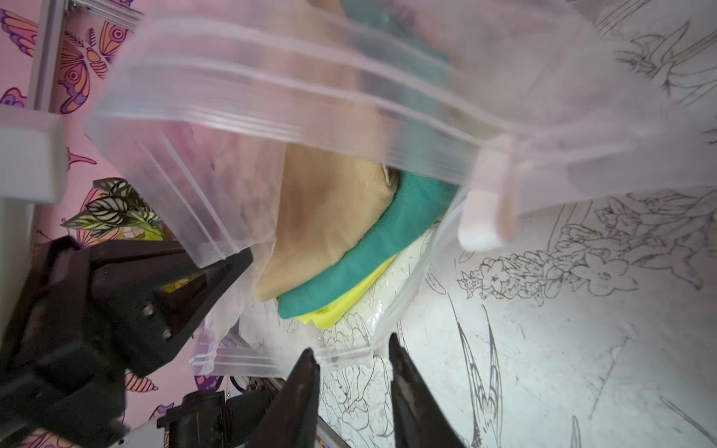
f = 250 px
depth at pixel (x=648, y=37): 11.8 centimetres
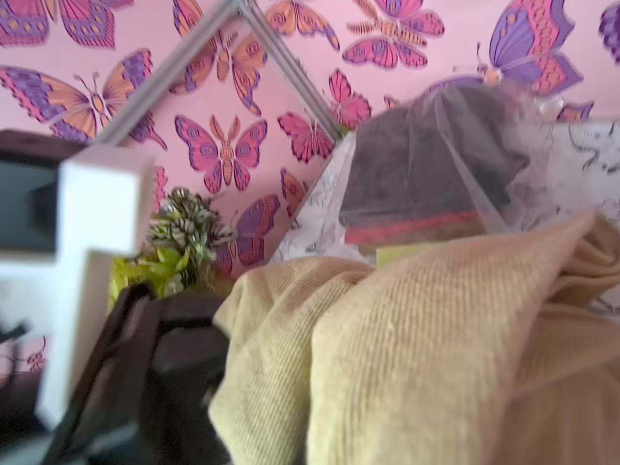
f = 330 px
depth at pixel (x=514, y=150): 45.3 centimetres
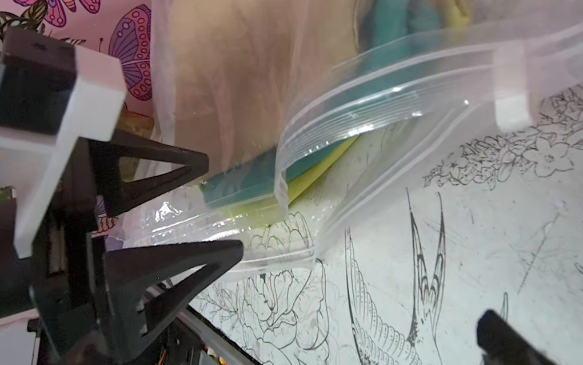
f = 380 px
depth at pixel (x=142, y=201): 28.3 centimetres
